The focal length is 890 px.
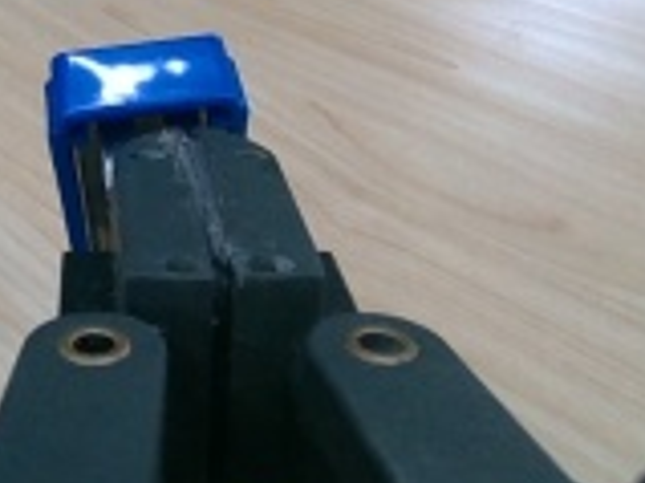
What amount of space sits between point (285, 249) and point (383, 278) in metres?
0.192

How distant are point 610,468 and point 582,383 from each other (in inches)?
0.97

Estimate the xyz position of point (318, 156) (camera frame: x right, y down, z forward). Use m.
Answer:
(-0.002, -0.030, 0.312)

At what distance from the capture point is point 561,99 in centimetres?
34.7

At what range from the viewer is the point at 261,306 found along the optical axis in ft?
0.248

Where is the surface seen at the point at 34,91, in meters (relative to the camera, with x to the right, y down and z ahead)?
(-0.112, -0.059, 0.331)

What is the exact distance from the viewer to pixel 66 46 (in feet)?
1.173

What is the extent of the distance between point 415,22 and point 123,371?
1.121 feet

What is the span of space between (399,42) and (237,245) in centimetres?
30.6

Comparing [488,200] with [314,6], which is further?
[314,6]

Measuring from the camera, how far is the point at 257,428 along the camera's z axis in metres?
0.079

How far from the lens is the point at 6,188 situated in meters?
0.287

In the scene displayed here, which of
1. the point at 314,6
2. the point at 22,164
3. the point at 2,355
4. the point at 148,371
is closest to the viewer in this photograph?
the point at 148,371

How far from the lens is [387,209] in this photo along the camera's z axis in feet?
0.963

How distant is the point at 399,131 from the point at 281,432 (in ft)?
0.833

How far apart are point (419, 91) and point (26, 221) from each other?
0.514ft

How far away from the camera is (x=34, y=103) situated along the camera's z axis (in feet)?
1.064

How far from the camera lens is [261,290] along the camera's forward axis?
0.247 feet

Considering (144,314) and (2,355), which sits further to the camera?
(2,355)

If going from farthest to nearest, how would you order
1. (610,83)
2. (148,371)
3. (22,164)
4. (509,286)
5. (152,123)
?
1. (610,83)
2. (22,164)
3. (509,286)
4. (152,123)
5. (148,371)

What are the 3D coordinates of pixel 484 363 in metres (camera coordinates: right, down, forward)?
(0.040, 0.031, 0.250)

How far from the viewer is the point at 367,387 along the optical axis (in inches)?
2.66

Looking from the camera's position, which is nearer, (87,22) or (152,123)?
(152,123)
